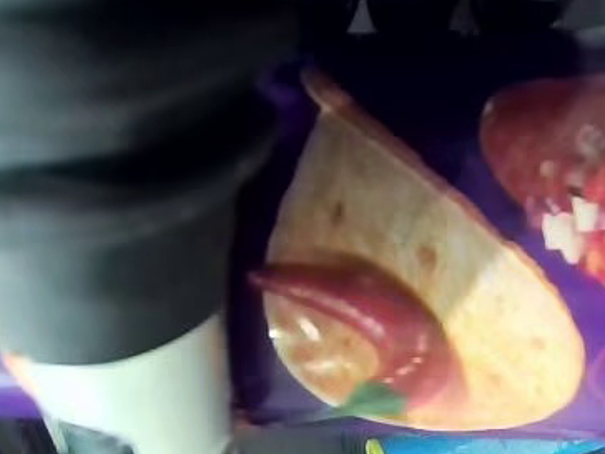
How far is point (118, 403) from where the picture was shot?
6.8 centimetres

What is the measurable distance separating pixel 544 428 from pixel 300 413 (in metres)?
0.040

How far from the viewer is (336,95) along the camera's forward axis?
7.8 centimetres

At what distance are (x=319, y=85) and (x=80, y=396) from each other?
0.183 ft

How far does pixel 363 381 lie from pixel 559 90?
0.053m

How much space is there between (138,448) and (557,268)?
66 millimetres

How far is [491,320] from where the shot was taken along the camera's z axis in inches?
2.97

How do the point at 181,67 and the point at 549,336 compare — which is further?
the point at 549,336

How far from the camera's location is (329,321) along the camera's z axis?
0.248 ft

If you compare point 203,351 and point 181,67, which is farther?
point 203,351

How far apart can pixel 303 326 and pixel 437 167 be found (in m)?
0.031

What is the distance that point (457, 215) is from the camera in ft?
0.243

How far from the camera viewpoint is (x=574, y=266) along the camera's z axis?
0.235 ft

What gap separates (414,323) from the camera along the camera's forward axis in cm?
7.5

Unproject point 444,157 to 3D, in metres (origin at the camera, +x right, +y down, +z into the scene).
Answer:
(0.021, -0.010, 0.074)

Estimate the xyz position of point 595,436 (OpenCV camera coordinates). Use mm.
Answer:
(48, 34, 80)

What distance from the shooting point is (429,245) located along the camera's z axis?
7.5cm

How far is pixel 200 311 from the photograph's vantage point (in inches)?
2.64

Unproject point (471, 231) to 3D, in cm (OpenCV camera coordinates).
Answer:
(2.5, 0.1, 7.4)

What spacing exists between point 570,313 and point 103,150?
0.220 feet
